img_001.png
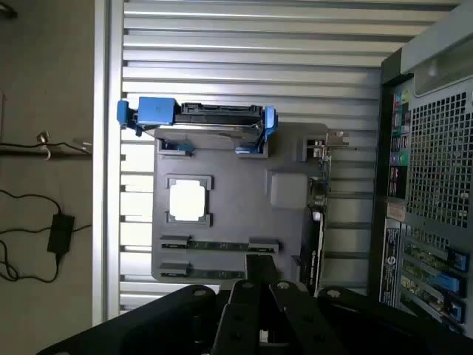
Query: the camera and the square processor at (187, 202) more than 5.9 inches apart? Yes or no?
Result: yes
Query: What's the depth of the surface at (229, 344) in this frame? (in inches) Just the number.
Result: 2.8
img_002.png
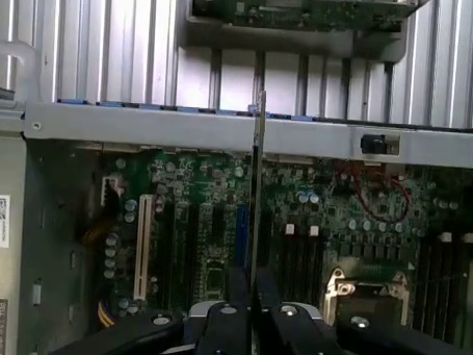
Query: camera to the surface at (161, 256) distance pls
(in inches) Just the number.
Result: 13.7
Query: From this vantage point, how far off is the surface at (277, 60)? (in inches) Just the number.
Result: 14.5
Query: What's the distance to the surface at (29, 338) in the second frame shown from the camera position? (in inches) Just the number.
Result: 8.7
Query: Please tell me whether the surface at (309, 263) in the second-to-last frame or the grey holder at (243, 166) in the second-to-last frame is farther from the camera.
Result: grey holder at (243, 166) in the second-to-last frame
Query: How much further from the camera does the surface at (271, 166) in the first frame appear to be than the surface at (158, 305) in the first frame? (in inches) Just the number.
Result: 10.6
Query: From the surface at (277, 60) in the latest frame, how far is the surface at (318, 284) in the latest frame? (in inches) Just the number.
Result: 8.0
